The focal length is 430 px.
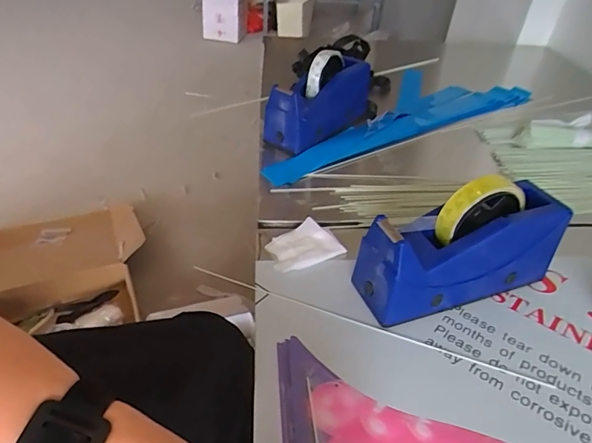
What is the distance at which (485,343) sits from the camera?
407 mm

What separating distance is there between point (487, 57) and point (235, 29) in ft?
5.642

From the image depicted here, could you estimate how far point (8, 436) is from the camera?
196 mm

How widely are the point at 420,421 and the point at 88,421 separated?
25.2 centimetres

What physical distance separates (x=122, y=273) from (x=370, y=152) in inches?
25.54

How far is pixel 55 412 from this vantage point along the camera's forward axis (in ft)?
0.668

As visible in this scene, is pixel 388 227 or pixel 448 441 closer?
pixel 448 441

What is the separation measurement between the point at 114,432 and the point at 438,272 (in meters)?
0.290

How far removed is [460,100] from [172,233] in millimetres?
842

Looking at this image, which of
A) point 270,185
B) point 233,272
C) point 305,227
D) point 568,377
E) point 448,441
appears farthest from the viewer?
point 233,272

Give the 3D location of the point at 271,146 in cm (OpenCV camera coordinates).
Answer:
(-3.8, -11.6, 66.4)

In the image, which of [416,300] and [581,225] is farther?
[581,225]

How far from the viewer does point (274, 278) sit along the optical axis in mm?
462

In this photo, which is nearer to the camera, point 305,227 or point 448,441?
point 448,441

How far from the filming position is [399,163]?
658mm

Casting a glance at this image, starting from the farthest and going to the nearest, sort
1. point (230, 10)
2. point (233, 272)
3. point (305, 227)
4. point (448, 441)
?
point (230, 10), point (233, 272), point (305, 227), point (448, 441)

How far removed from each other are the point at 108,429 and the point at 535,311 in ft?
1.331

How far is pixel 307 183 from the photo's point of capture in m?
0.609

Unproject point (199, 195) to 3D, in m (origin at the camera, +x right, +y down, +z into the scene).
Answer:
(-0.303, -0.081, 1.357)

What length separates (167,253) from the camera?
120.1cm

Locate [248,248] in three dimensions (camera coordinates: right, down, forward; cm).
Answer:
(-13.1, 7.5, 119.5)

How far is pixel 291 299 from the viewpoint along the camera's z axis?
1.443ft

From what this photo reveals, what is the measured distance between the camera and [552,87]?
0.874 meters
